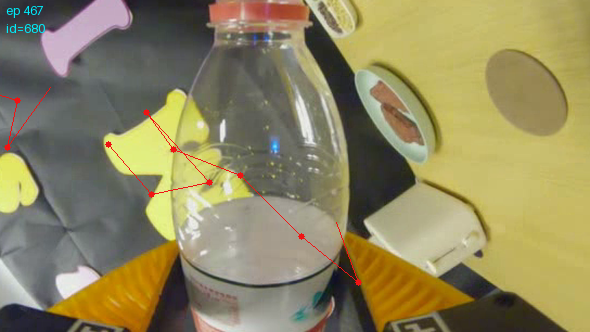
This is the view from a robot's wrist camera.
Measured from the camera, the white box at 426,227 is 55.5 centimeters away.
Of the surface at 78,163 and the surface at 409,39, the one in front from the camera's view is the surface at 409,39.
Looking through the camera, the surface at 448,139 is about 58.4 centimeters away.
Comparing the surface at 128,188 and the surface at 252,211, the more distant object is the surface at 128,188.
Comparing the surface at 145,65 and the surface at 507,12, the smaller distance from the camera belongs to the surface at 507,12.
